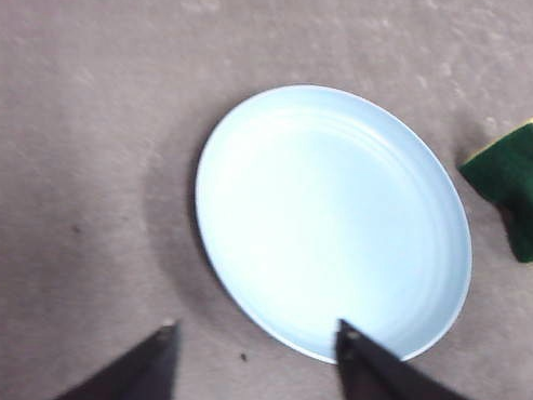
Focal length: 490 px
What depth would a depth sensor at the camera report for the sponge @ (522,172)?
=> 38.5 centimeters
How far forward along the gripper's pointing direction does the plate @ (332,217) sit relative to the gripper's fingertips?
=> 21.7 centimeters
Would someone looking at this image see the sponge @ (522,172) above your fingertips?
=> yes
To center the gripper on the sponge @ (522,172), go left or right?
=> right
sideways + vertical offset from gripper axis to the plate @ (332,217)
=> right by 5.3 centimeters, down by 3.7 centimeters
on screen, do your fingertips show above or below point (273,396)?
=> above
